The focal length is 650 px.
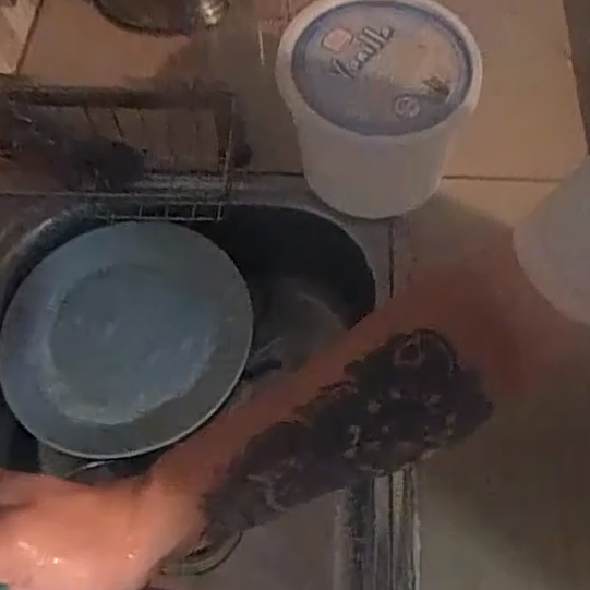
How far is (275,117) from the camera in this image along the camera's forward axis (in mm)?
792

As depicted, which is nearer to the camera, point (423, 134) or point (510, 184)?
point (423, 134)

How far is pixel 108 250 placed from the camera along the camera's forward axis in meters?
0.653

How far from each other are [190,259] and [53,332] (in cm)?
14.2

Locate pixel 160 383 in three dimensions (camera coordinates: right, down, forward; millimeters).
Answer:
(-120, 81, 602)

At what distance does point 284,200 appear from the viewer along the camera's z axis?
0.641 m

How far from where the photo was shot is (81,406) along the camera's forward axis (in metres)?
0.587

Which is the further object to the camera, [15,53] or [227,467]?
[15,53]

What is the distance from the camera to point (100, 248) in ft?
2.139

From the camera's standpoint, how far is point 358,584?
19.13 inches

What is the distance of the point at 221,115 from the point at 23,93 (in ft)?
0.551

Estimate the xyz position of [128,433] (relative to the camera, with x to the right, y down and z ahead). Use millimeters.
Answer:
(-142, 120, 571)

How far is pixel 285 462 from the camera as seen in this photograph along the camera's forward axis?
33.4cm

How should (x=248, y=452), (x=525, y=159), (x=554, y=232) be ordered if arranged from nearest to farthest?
(x=554, y=232)
(x=248, y=452)
(x=525, y=159)

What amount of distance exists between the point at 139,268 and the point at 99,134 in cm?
12.8

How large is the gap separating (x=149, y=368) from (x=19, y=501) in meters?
0.304

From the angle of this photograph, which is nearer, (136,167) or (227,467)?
(227,467)

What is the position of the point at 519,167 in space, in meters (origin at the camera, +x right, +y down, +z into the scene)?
(0.295, -0.167, 0.829)

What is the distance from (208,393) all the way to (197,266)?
5.33 inches

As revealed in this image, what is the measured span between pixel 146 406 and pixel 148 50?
15.63 inches

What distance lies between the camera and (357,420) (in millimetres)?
333

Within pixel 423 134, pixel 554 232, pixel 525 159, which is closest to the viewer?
pixel 554 232

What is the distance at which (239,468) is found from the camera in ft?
1.097
